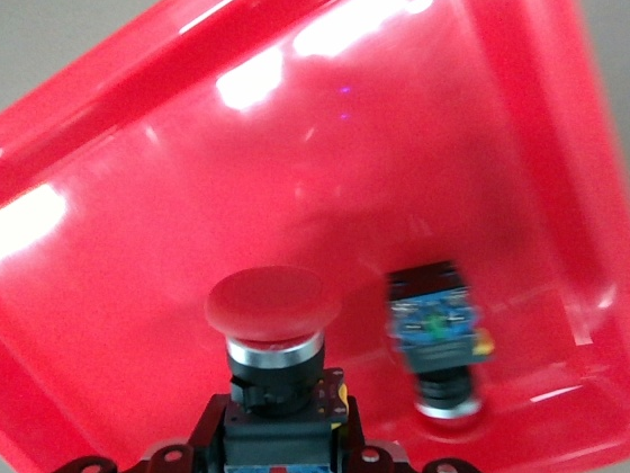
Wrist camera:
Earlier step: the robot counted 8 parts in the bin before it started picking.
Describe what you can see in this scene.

A shiny red plastic bin fills most of the view, with bright light reflections on its surface. A switch with a wide red mushroom-shaped cap is at the gripper near the bottom, and another switch with a blue section lies in the bin to its right. Bits of a grey surface show around the outside of the bin.

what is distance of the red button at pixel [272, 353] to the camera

It's 0.118 m away.

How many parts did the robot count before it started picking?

8 parts

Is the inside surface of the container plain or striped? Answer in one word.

Plain

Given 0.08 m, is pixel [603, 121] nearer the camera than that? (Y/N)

N.

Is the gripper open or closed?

Closed around a switch

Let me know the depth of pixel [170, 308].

Pixel [170, 308] sits about 0.227 m away.

